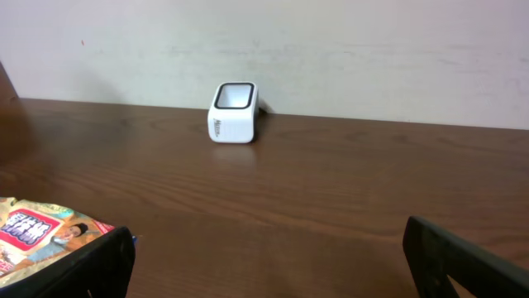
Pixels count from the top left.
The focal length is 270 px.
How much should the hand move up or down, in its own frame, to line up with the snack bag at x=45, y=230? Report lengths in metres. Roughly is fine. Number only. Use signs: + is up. -0.13
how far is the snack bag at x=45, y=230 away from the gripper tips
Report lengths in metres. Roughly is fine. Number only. 0.32
